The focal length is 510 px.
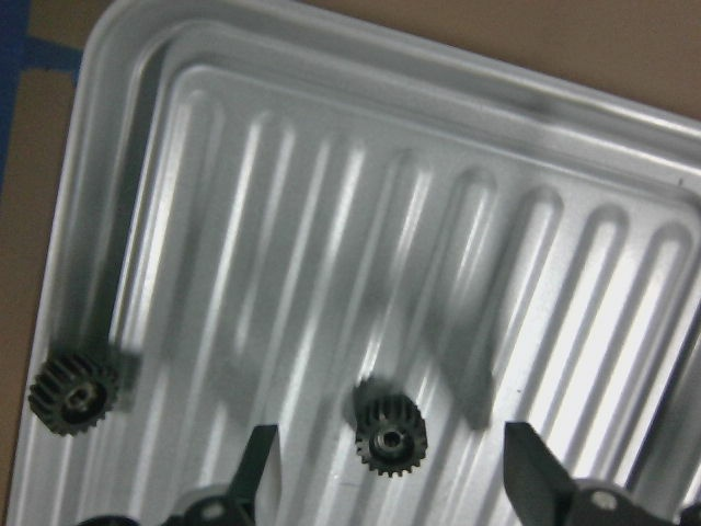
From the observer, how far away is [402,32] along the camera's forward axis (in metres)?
0.141

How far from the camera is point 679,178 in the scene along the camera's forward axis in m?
0.148

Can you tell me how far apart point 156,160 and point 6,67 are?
50 mm

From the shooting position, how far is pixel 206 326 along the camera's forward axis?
0.157 meters

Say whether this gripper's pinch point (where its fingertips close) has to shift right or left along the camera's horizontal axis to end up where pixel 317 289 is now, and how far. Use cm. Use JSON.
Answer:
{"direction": "left", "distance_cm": 2.3}

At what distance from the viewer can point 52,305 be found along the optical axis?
144mm

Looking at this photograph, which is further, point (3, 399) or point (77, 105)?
point (3, 399)

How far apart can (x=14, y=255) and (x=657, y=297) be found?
196mm

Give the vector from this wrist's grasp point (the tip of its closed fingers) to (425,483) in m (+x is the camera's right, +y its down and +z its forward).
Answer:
(0.012, 0.014, 0.006)

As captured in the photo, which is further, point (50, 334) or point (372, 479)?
point (372, 479)

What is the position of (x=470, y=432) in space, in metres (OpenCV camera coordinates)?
(0.038, 0.054, 0.163)

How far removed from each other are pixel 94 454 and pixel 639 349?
176 millimetres

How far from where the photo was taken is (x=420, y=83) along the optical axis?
0.143m

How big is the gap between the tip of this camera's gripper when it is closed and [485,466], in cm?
3.3

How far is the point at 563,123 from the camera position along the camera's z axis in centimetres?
14.4

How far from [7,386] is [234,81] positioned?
121mm

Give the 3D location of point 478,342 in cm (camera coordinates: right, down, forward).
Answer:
(3.9, 2.5, 15.7)

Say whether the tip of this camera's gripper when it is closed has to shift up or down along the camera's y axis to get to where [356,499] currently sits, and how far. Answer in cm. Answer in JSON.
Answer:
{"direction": "down", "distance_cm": 2.0}

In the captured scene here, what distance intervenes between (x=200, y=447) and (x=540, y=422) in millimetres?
109

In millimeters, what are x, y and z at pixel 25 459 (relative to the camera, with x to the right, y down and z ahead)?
(-99, 59, 153)

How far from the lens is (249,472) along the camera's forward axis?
124 millimetres

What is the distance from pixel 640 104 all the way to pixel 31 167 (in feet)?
0.581

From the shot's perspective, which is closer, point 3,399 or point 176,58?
point 176,58

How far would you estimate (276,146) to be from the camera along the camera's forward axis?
147 millimetres

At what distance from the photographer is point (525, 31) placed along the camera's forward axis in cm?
14.2
